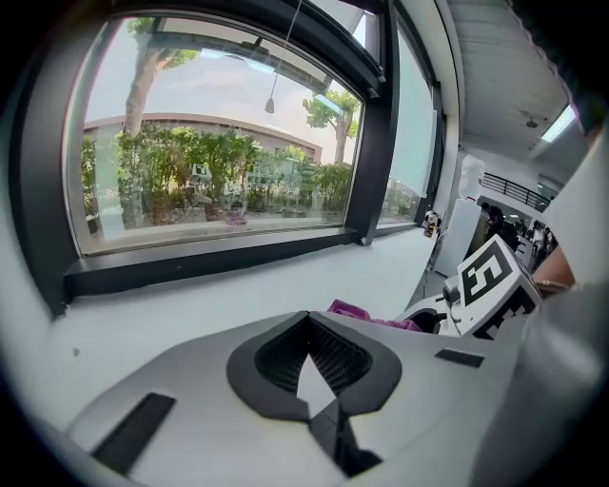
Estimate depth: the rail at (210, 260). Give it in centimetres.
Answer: 25.7
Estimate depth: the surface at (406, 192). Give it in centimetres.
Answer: 109.5
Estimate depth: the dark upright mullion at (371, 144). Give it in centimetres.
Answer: 46.7
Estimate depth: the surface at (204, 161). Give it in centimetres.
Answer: 25.8
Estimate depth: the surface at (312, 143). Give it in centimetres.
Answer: 40.7
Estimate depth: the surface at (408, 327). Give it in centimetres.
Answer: 14.6
